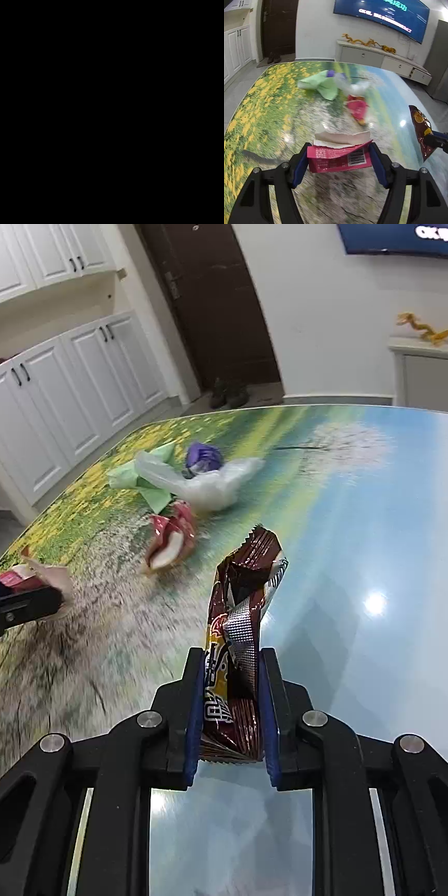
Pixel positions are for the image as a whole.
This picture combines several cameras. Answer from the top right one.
farther object (the flower-print table @ <264, 103> | point <302, 47>) ... point <302, 47>
farther object (the TV cabinet @ <376, 57> | the pink carton @ <338, 160>) ... the TV cabinet
farther object (the red wrapper @ <358, 108> | the green bag @ <323, 84>) ... the green bag
farther object (the purple cap @ <330, 73> | point <300, 200>) ... the purple cap @ <330, 73>
farther object (point <411, 82> | point <358, 130>) ... point <411, 82>
farther object (point <280, 48> | point <300, 60>) ... point <280, 48>
